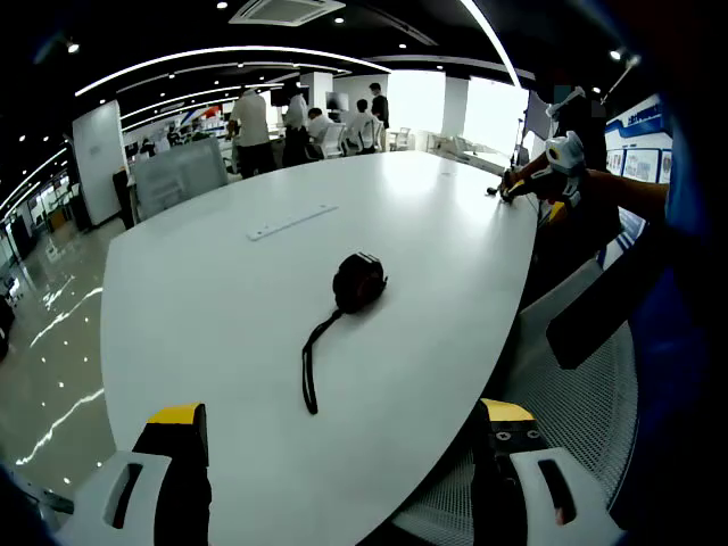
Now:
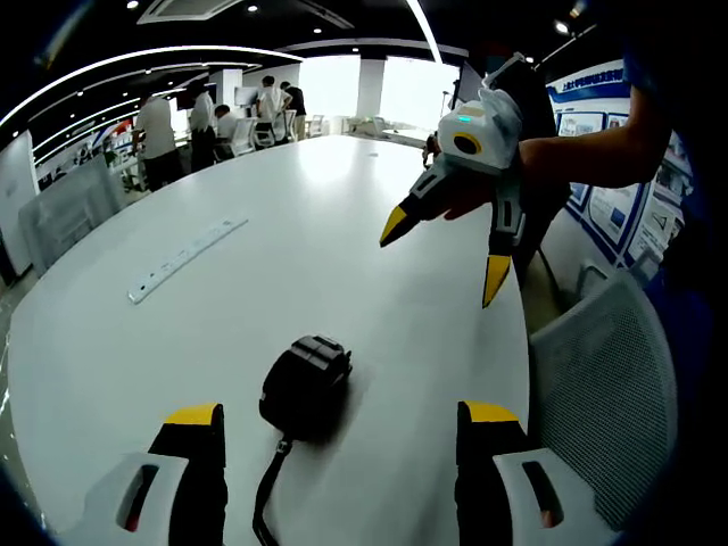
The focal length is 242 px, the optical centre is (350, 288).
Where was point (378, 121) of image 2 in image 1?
[459, 141]
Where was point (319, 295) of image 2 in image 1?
[378, 253]
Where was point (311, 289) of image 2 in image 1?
[374, 249]
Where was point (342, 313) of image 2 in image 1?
[390, 264]
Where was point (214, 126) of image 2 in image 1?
[307, 127]
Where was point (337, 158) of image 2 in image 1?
[413, 172]
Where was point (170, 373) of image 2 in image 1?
[276, 274]
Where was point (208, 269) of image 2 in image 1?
[309, 229]
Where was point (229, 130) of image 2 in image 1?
[320, 131]
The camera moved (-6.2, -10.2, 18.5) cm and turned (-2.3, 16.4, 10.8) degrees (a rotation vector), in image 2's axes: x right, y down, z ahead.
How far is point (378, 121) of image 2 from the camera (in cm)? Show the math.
Same point in image 1: (459, 141)
Lens distortion: too large to triangulate
Depth by eye ≈ 297.3 cm
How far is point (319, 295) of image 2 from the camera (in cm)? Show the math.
Same point in image 1: (378, 253)
Lens distortion: small
With the camera's turn undone = (378, 253) rotated by (2.3, -16.4, -10.8) degrees = (300, 244)
Shift in y = 244 - 295 = -51 px
Pixels from centre = 244 - 288 = -44 px
Depth = (focal length * move down - pixels from centre * move ahead) / shift = (242 * (-10.2) - (-44) * 18.5) / (-51) = (-2468.4 - (-814)) / (-51) = -1654.4 / (-51) = 32.4 cm
